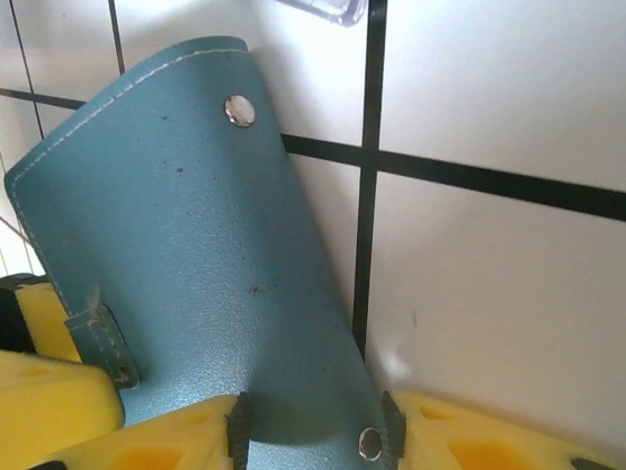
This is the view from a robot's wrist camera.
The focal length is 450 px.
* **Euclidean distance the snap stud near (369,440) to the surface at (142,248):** 7 centimetres
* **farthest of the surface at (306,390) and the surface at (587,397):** the surface at (306,390)
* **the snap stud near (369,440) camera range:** 10 centimetres
